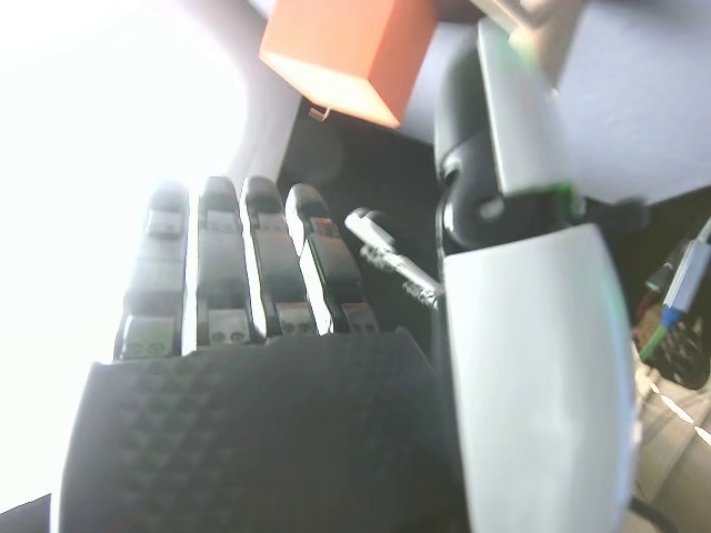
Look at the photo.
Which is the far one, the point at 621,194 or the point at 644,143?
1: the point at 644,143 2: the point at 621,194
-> 2
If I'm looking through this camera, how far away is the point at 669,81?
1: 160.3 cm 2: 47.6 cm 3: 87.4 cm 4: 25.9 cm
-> 4
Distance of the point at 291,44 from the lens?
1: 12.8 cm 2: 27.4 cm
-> 2
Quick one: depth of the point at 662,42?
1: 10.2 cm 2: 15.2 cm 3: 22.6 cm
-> 3
